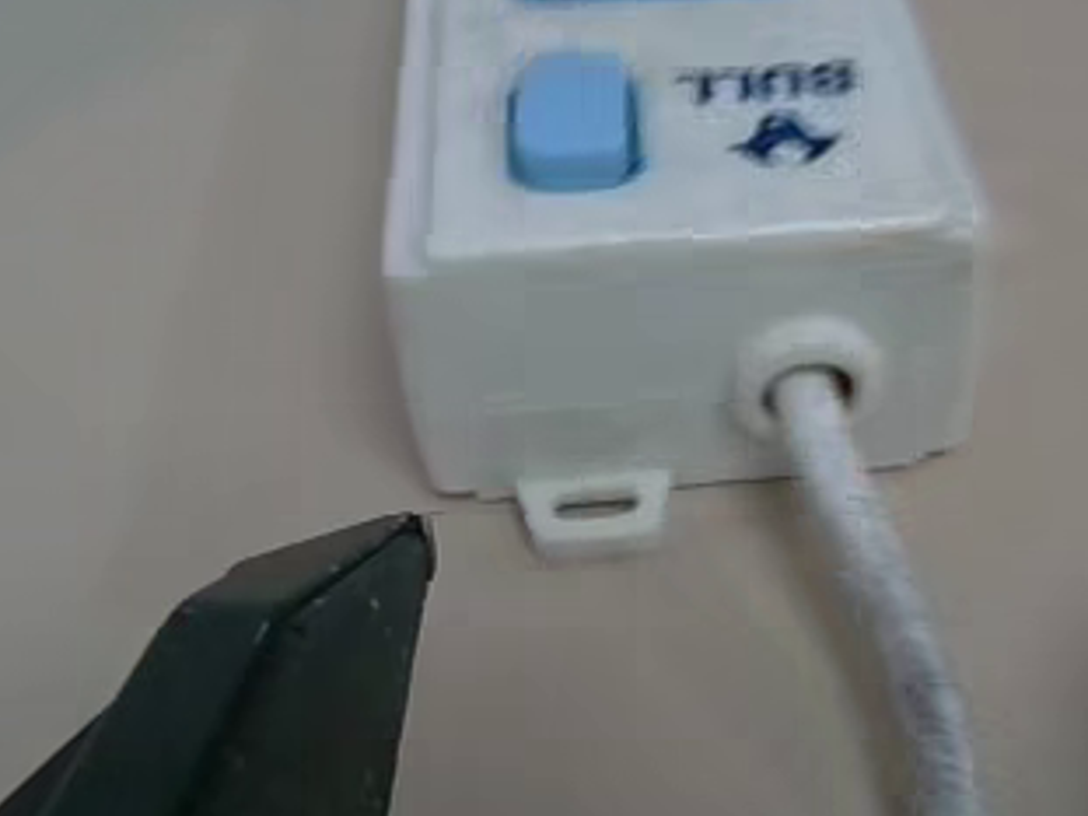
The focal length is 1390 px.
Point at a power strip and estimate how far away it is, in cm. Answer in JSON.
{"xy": [683, 180], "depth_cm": 13.0}
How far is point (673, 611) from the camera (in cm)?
14.1
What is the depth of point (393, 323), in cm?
12.9
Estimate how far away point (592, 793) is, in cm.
12.5
